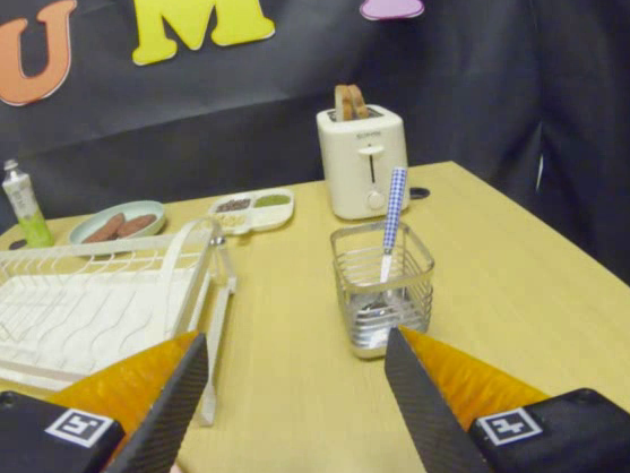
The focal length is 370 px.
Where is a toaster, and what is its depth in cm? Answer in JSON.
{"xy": [362, 143], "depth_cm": 51.8}
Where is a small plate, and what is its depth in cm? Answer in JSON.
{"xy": [140, 207], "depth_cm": 73.9}
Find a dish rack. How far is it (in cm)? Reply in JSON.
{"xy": [60, 309], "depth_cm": 36.9}
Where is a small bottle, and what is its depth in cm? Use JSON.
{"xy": [15, 185], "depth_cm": 53.0}
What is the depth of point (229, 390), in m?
0.264
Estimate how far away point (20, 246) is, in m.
0.620
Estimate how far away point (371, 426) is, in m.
0.208
